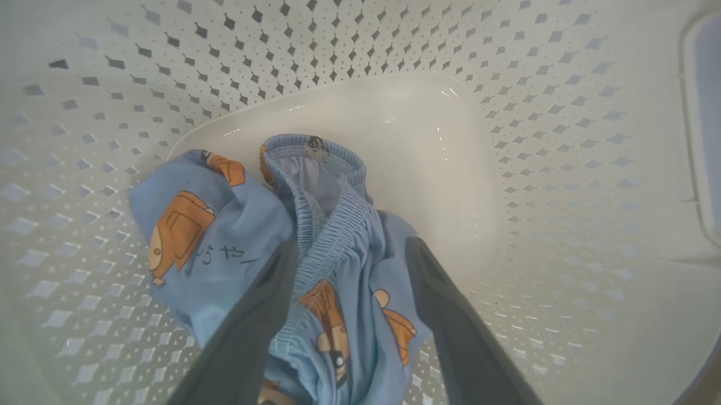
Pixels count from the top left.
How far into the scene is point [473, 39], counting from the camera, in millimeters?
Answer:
177 millimeters
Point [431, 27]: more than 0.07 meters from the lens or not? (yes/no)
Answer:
Yes
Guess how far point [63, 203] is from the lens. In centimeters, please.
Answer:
12.8 centimeters
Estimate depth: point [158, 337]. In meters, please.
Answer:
0.159 meters
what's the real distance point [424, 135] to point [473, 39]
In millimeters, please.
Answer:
75 millimeters
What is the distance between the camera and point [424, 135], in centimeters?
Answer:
23.1 centimeters
